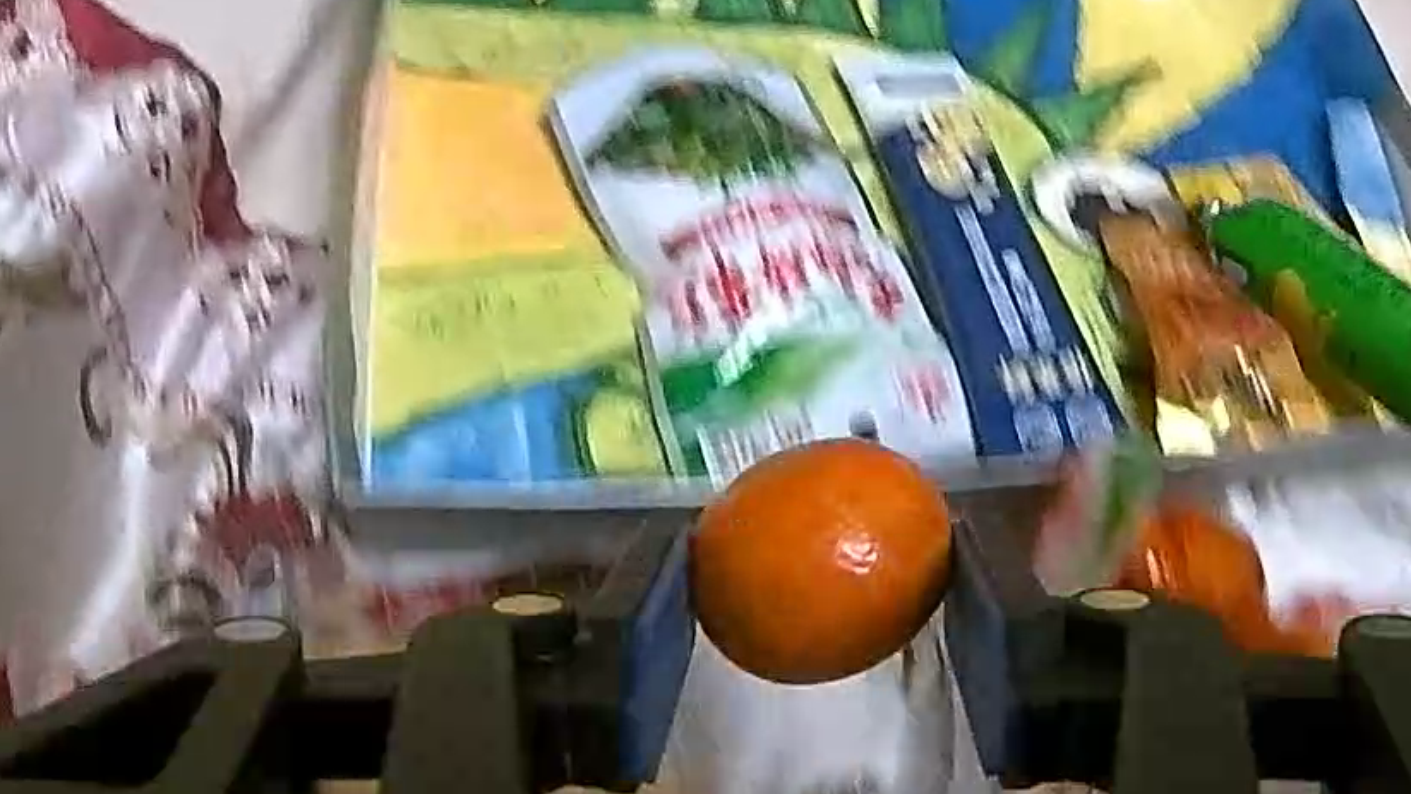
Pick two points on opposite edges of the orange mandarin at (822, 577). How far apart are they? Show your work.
Real size ≈ 2.7 cm
Endpoints: (806, 446), (836, 680)
Size in the image = √((836 - 806)² + (680 - 446)²) = 236 px
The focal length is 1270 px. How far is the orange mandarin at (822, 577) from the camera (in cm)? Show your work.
Distance from the camera = focal length × real size / size in the image = 1270 × 2.7 / 236 = 14.5 cm
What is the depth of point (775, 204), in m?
0.355
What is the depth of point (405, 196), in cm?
36.4
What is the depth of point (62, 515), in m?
0.253
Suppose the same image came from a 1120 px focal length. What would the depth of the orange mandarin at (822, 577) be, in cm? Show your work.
Distance from the camera = focal length × real size / size in the image = 1120 × 2.7 / 236 = 12.8 cm
